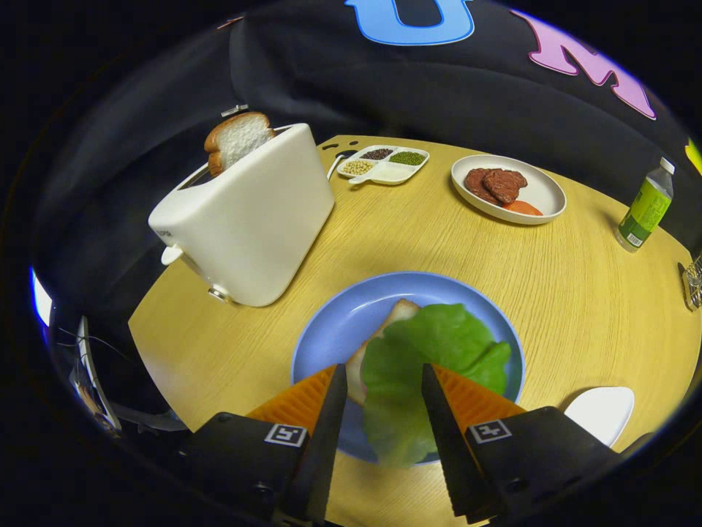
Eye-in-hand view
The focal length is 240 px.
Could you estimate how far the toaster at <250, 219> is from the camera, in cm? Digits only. 20.7
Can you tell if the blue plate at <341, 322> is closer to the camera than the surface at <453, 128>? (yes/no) yes
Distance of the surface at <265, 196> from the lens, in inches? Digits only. 8.5
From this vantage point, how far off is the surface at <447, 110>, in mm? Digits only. 438
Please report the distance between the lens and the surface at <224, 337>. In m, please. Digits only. 0.258
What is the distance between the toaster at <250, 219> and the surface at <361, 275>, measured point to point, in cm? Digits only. 14.3
